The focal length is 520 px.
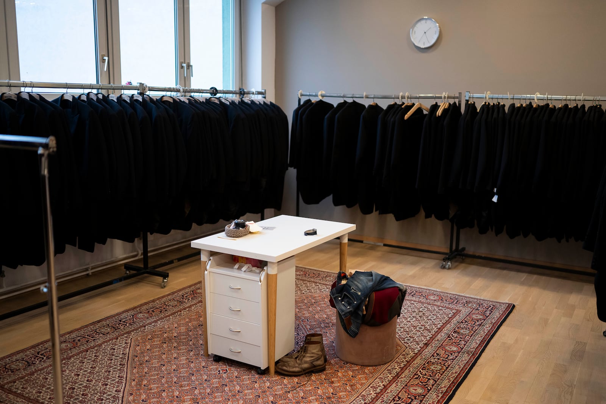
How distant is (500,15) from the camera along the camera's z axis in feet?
16.0

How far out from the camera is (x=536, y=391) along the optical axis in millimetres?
2705

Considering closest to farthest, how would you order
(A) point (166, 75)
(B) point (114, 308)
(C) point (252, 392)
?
(C) point (252, 392)
(B) point (114, 308)
(A) point (166, 75)

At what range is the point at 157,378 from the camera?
2.78m

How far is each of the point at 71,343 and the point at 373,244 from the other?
3.28 meters

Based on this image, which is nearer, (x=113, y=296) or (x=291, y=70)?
(x=113, y=296)

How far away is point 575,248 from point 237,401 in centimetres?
359

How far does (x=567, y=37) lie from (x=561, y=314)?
8.06 feet

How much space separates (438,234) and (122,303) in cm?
317

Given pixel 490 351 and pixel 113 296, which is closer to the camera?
pixel 490 351

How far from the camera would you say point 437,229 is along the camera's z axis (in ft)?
17.8

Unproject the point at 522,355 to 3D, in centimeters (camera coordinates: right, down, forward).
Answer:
(130, 91, 310)

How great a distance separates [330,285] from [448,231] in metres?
1.69

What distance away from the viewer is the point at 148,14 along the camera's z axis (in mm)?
4926

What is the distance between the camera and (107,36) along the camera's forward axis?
447 centimetres

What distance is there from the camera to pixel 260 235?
10.1 ft

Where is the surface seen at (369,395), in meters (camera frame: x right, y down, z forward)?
(0.33, 0.97, 2.65)

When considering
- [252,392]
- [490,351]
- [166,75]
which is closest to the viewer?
[252,392]

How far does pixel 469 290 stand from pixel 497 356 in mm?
1178

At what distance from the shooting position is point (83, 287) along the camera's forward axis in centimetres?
415

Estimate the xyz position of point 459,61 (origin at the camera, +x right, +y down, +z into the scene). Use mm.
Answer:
(1526, -1366, 5102)

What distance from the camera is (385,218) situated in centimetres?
570
